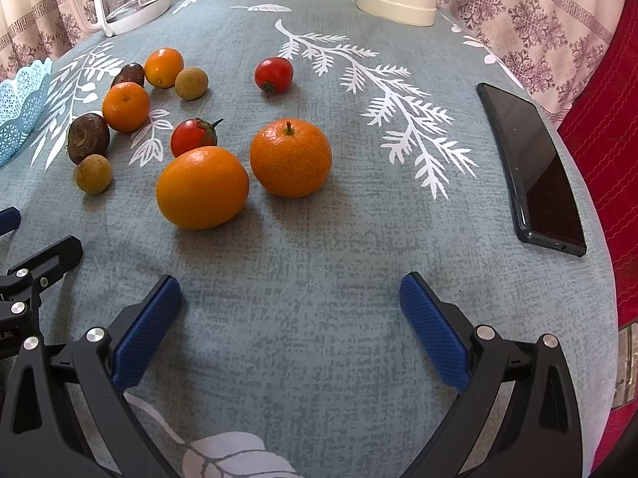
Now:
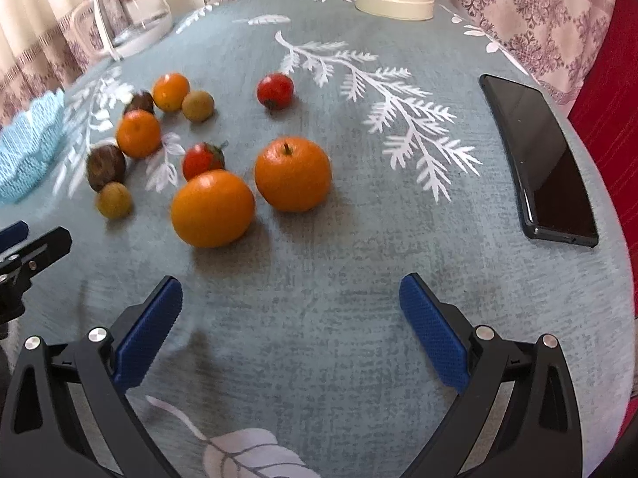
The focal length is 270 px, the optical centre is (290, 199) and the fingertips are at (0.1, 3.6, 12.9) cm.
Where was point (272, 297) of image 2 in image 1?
[264, 288]
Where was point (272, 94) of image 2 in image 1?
[271, 77]
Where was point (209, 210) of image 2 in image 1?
[201, 188]
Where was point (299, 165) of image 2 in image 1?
[301, 147]
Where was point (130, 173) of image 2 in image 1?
[114, 146]
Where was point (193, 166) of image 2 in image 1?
[184, 141]
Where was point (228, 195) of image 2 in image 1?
[223, 173]
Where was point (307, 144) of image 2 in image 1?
[309, 126]
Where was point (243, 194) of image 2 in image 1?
[238, 173]
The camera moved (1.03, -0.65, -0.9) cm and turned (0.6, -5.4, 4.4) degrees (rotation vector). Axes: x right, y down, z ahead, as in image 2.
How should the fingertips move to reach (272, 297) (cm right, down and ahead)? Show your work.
Same point in image 1: (264, 288)
Lens distortion: small
Corrected for the turn = (264, 288) rotated by (-0.6, 5.4, -4.4) degrees = (296, 292)
Parallax in x = 296 - 272 = 24 px
Pixels from centre = 296 - 290 = 6 px
Depth = (focal length * move right - pixels from centre * move ahead) / parallax = (270 * 1.03 - 6 * (-0.9)) / 24 = (278.1 - (-5.4)) / 24 = 283.5 / 24 = 11.8 cm
Right of the camera ~ -0.8 cm
Down from the camera ~ 4.5 cm
Offset = (right, down, depth) - fingertips = (-0.8, 4.5, 11.8) - (0.1, 3.6, 12.9) = (-0.9, 0.9, -1.1) cm
Between the fingers? yes
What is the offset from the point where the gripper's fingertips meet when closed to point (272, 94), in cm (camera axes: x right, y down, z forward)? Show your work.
Same point in image 1: (271, 77)
Lens distortion: small
Corrected for the turn = (271, 77) rotated by (-0.6, 5.4, -4.4) degrees = (287, 82)
Parallax in x = 287 - 272 = 15 px
Pixels from centre = 287 - 290 = -3 px
Depth = (focal length * move right - pixels from centre * move ahead) / parallax = (270 * 1.03 - (-3) * (-0.9)) / 15 = (278.1 - 2.7) / 15 = 275.4 / 15 = 18.4 cm
Right of the camera ~ -1.3 cm
Down from the camera ~ -7.5 cm
Offset = (right, down, depth) - fingertips = (-1.3, -7.5, 18.4) - (0.1, 3.6, 12.9) = (-1.4, -11.1, 5.5) cm
Between the fingers? no
